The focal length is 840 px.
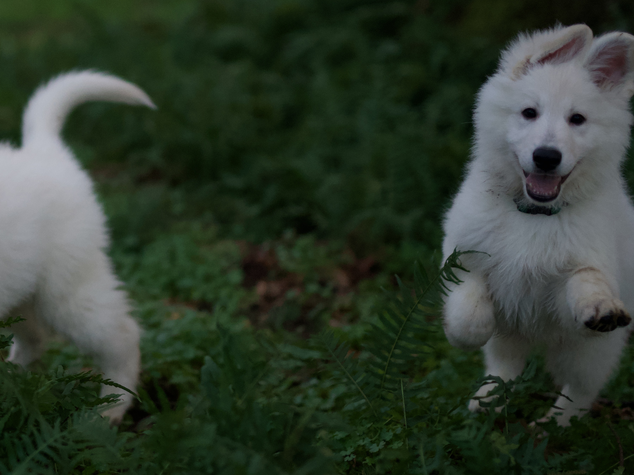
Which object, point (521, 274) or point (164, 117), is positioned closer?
point (521, 274)

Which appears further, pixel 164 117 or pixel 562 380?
pixel 164 117

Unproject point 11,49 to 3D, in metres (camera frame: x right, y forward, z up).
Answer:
(-3.34, 8.98, 2.06)

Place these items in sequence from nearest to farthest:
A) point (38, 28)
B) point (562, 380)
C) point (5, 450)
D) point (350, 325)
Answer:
point (5, 450) < point (562, 380) < point (350, 325) < point (38, 28)

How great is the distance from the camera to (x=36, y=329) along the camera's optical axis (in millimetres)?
4119

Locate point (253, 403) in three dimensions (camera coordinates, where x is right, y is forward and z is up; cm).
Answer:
(-20, 260, -51)

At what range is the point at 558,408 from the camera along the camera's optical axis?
11.1 ft

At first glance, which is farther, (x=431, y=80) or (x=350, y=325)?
(x=431, y=80)

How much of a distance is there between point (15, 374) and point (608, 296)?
2031 millimetres

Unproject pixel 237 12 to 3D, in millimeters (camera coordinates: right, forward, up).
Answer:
(-882, 9262, 2505)

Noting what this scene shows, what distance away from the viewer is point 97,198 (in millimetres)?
5353

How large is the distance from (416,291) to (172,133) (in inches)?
158

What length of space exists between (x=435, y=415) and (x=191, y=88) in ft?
15.1

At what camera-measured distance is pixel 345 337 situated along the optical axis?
4328 mm

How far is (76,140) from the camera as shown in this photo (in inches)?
280

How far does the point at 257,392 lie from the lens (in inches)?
134

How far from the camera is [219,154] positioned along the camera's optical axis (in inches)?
247

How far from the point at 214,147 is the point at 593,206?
11.9ft

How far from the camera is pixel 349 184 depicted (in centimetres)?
559

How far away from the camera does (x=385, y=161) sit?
5690mm

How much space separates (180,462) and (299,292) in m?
2.51

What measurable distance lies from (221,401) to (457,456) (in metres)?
0.99

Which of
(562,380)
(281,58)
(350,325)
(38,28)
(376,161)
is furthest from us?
(38,28)
